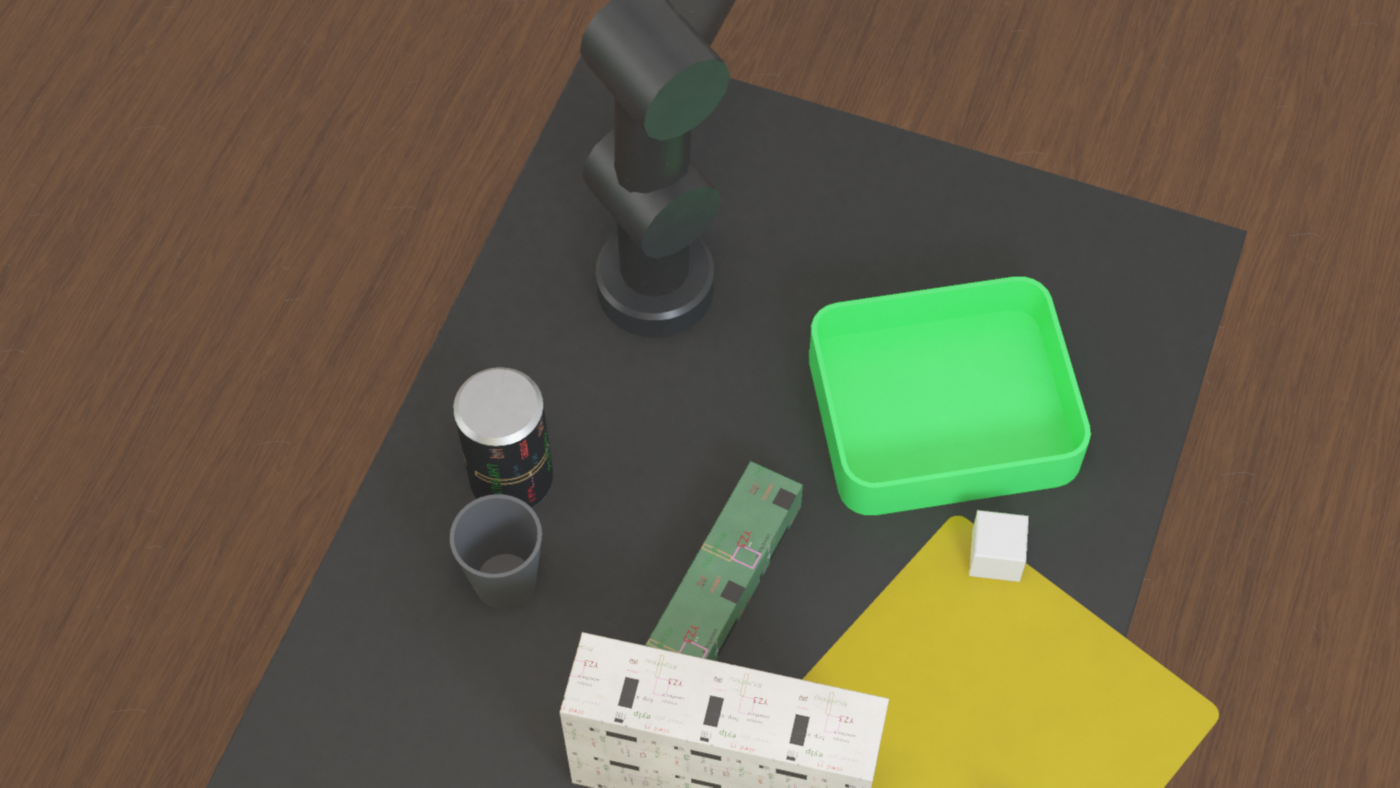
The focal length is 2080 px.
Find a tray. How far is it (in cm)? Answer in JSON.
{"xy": [947, 395], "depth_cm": 167.2}
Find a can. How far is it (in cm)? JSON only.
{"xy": [504, 435], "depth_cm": 152.1}
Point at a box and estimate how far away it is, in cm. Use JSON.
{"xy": [710, 724], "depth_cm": 138.5}
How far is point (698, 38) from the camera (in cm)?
145.4
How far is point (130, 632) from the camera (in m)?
2.347
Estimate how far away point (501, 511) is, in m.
1.557
